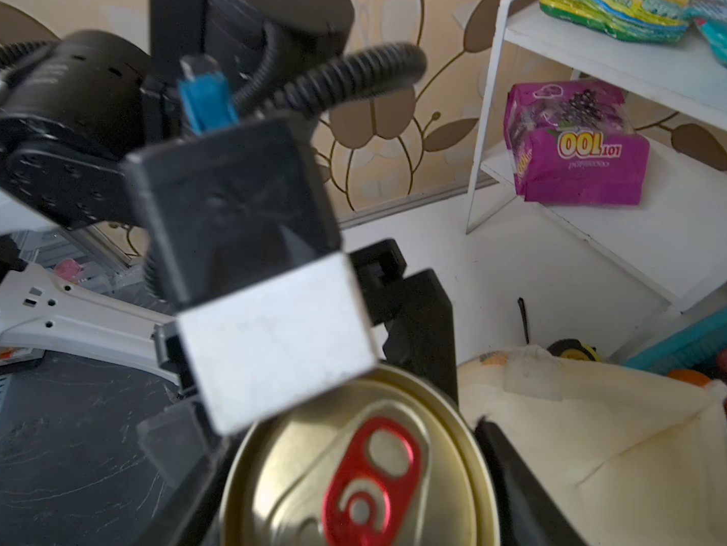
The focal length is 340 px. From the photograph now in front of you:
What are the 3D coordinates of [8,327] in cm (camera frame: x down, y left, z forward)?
(4.7, 33.4, 31.5)

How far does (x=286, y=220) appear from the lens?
0.06 metres

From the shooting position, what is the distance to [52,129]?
0.12m

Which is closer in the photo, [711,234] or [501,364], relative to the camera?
[501,364]

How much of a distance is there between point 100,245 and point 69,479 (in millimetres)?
364

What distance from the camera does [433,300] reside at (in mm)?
135

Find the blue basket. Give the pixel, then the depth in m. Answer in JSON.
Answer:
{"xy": [719, 321], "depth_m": 0.405}

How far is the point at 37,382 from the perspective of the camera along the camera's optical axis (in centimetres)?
58.6

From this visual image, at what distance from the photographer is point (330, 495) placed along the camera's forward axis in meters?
0.08

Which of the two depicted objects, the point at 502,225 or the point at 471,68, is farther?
the point at 502,225

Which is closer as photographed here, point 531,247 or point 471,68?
point 471,68

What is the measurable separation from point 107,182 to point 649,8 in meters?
0.43

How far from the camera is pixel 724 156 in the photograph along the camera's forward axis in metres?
0.52

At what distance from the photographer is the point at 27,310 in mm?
324

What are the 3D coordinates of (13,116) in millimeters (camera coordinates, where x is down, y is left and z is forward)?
(-55, 132, 122)

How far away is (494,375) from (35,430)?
27.60 inches

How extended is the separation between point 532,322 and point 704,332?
0.19 m

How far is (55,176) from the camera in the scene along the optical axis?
139 millimetres
